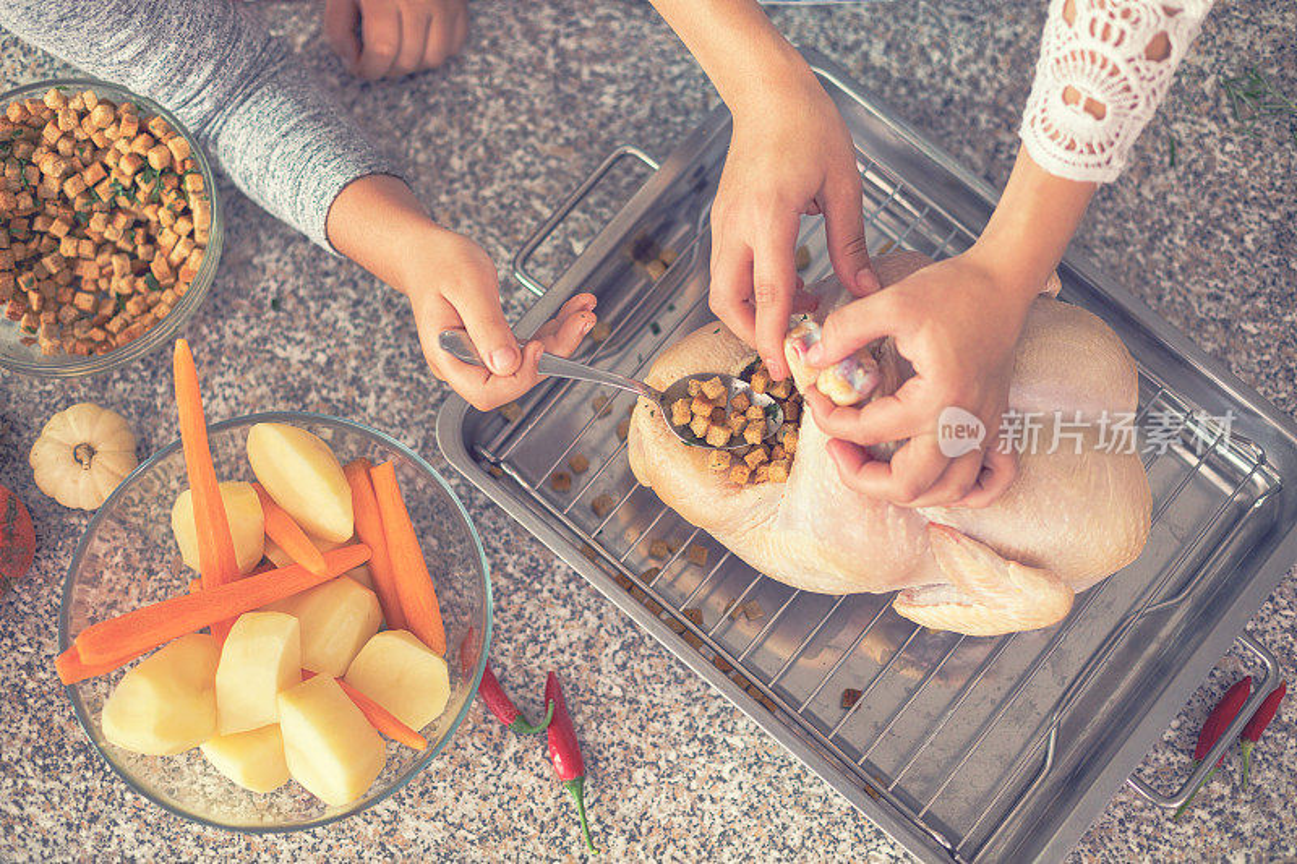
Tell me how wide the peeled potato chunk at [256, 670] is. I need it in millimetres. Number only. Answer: 41
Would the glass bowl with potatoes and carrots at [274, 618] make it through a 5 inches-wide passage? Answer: no
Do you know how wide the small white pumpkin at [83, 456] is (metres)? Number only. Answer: 0.065
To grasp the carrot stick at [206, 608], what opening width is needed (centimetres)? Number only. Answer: 2.2
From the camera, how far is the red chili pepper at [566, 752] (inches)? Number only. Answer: 31.2
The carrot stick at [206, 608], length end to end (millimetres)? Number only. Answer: 165
